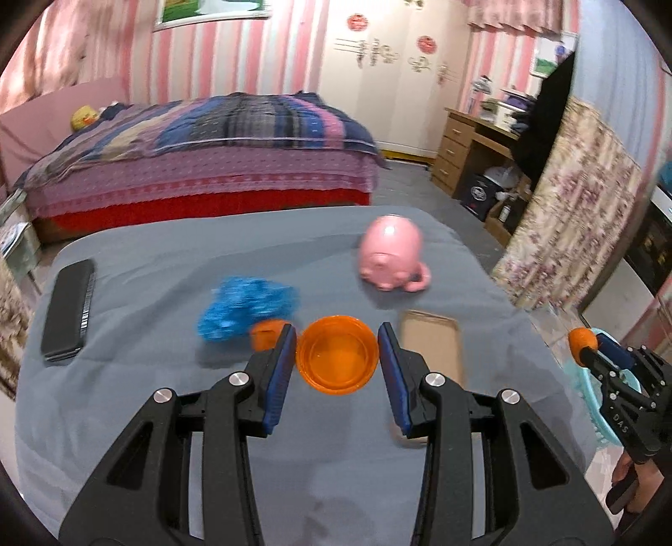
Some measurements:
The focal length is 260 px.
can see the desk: yes
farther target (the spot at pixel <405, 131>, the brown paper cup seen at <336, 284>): brown paper cup not visible
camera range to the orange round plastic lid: 114 millimeters
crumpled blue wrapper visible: yes
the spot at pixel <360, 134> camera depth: 1078 millimeters
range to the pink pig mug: 290 millimeters
